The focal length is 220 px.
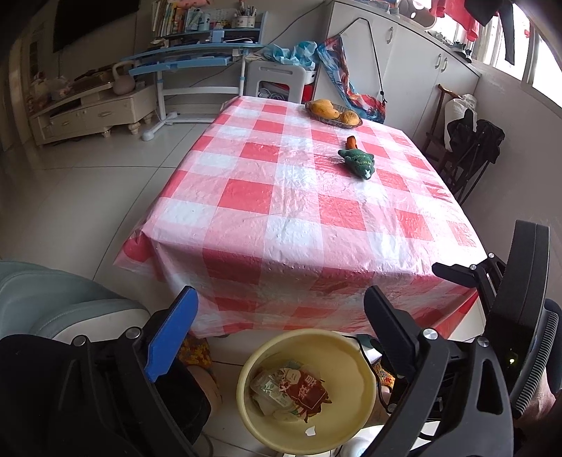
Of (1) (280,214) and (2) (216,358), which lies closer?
(1) (280,214)

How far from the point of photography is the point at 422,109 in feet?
3.707

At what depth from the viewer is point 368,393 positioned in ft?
0.861

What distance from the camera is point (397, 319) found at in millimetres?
77

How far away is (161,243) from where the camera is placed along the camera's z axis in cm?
19.5

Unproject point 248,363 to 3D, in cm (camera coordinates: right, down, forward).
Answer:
(-4.8, 20.1, 27.6)

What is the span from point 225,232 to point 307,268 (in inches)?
3.42

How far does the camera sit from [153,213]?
20.7cm

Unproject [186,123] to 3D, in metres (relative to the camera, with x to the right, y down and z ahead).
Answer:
(-0.689, -0.764, 1.340)

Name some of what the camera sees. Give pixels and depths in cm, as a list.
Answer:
- checked tablecloth (281, 197): 25.9 cm
- yellow basin (350, 343): 30.9 cm

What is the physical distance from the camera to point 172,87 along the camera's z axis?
3.949 feet

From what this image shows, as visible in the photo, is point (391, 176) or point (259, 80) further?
point (259, 80)

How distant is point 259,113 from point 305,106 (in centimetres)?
12.7

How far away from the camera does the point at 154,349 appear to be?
2.42 inches

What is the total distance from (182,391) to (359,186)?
0.409 m

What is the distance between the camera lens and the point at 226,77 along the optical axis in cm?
120.7

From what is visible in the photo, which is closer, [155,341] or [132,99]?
[155,341]

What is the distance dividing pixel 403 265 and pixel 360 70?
1319 millimetres
